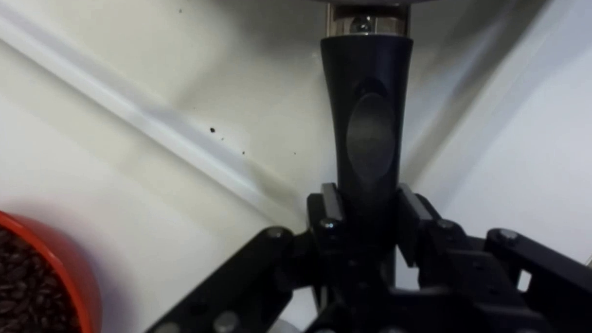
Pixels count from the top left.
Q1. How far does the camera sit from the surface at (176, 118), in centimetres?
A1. 23.4 cm.

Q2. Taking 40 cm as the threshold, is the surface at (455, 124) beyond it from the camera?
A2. No.

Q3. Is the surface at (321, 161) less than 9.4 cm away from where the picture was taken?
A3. No.

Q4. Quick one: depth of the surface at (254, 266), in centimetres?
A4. 10.3 cm.

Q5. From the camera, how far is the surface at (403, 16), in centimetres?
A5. 14.6 cm.

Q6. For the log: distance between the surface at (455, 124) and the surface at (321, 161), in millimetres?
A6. 81 mm.

